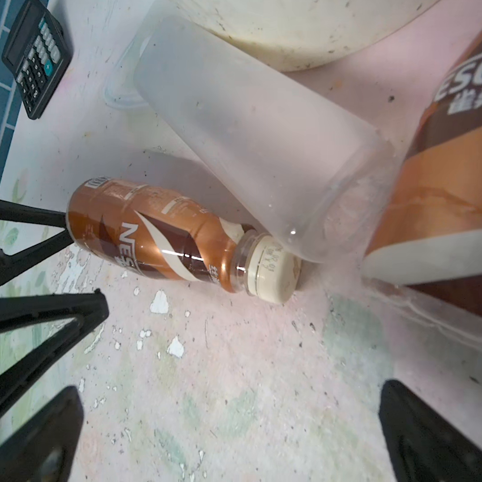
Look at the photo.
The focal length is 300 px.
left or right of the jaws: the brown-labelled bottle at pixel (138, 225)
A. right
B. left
B.

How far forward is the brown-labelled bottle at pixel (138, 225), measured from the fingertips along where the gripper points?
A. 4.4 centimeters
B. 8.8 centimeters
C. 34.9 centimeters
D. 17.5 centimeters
B.

